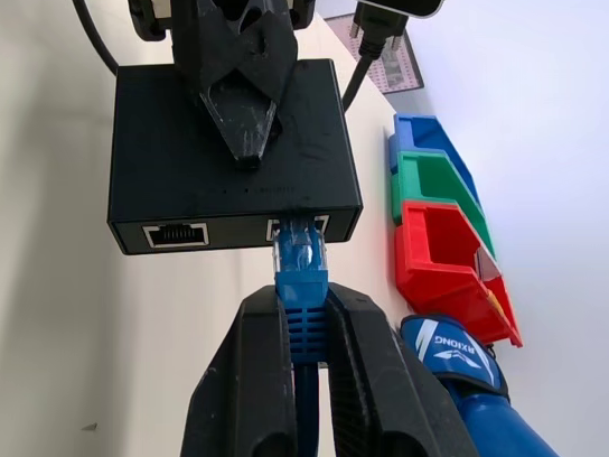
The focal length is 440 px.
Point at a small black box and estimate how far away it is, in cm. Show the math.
Pixel: (180, 197)
Edges: (112, 160), (350, 152)
Size in the image = sqrt((350 - 112)**2 + (160 - 152)**2) = 238 px
True size ~ 6.0 cm
Depth = focal length * true size / size in the image = 440 * 6.0 / 238 = 11.1 cm
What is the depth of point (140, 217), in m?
0.108
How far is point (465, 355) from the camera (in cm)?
40.0
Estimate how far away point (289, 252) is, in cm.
9.6
